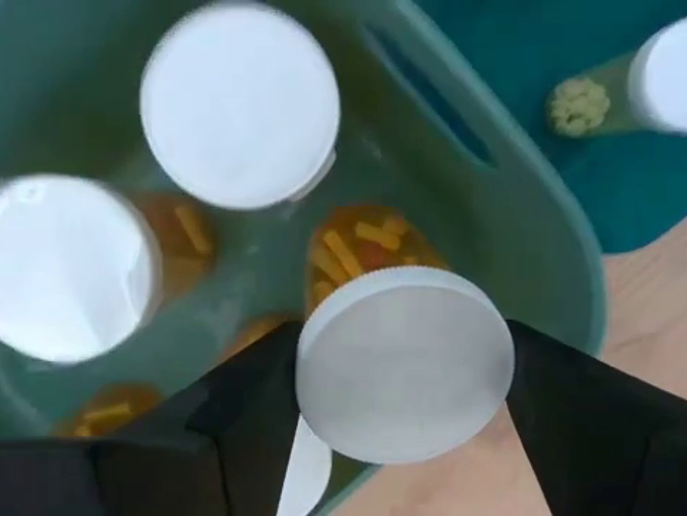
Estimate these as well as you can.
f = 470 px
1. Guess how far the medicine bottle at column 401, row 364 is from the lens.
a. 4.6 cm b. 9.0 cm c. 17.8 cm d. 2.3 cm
b.
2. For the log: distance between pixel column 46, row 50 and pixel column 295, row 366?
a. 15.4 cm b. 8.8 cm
b.
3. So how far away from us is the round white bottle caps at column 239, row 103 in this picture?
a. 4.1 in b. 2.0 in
a.
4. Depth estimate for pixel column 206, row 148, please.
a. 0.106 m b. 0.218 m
a.
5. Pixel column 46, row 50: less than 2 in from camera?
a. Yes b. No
b.
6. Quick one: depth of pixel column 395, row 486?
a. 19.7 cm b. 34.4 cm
a.
